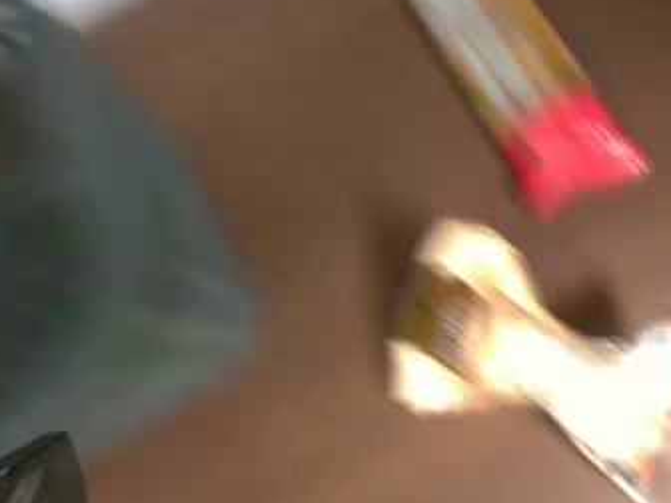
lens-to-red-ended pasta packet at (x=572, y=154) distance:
49 centimetres
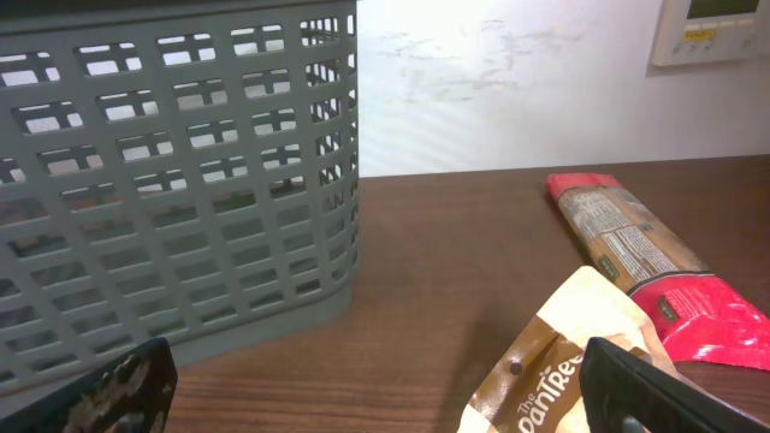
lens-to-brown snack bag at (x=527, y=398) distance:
22 centimetres
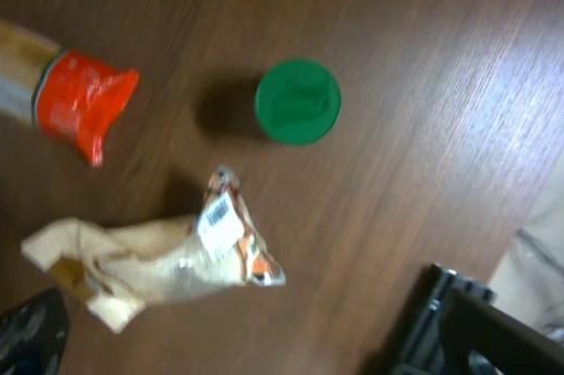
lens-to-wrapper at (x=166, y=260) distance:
30 centimetres
